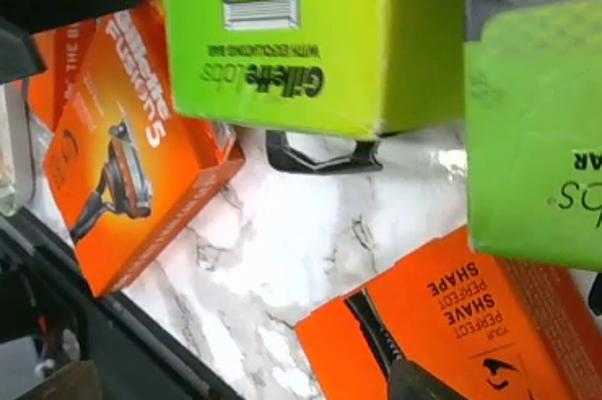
Prompt: If a printed copy of the photo were rotated by 180 degrees once, where would the orange pack @ column 503, row 329 be, right or left?
Response: Left

Prompt: If the gripper was sweeping leftward in the camera view to line up with the orange pack @ column 503, row 329 and stopped now, which describes its error, stopped short or overshot?
Response: Overshot

